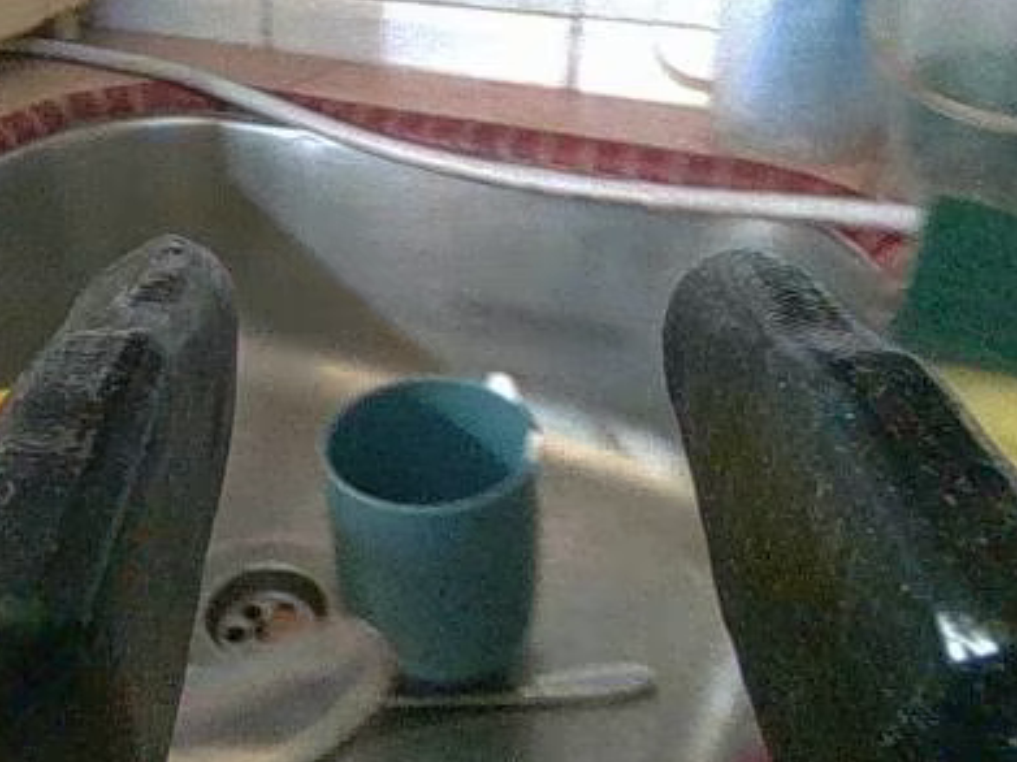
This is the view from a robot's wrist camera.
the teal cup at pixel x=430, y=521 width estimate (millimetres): 71
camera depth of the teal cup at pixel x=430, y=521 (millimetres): 343
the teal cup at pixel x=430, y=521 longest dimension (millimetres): 115
